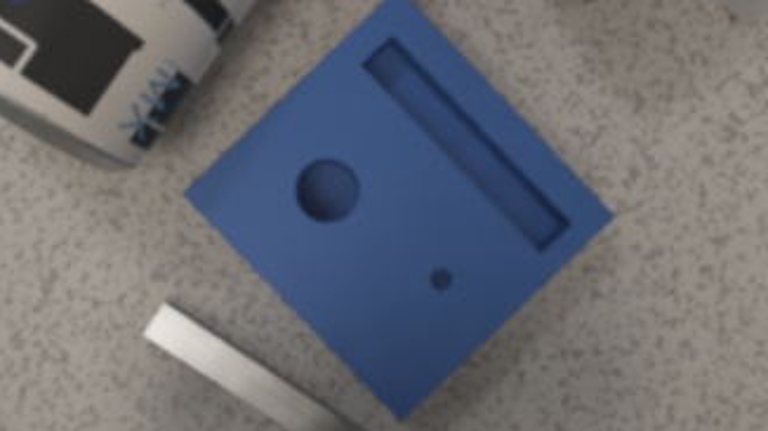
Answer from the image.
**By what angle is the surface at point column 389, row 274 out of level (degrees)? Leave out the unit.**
0

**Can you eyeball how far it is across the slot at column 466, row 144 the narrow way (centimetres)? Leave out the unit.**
1.1

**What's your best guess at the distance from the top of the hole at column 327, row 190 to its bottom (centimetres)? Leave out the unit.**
1.6

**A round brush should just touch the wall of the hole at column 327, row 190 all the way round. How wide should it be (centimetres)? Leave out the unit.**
1.7

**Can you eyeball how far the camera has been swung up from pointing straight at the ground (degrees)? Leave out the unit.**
5

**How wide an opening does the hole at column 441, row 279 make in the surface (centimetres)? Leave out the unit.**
0.6

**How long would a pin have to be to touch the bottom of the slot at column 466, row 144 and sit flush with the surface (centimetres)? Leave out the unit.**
1.1

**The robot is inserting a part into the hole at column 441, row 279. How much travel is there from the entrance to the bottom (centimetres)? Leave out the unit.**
0.6

